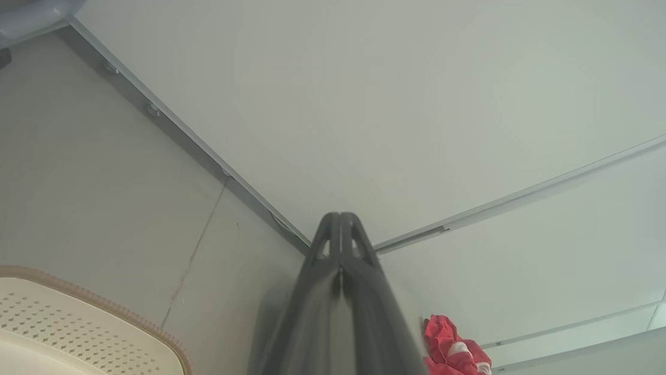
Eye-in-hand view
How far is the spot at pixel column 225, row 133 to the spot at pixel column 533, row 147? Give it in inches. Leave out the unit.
31.2
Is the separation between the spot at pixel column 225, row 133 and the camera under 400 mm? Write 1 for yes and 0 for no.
0
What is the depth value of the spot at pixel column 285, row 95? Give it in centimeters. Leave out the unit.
66.6
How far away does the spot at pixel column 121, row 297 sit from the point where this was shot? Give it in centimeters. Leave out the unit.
49.8
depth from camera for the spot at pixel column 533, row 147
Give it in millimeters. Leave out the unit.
750
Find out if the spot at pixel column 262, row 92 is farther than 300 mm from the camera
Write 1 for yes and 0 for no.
1
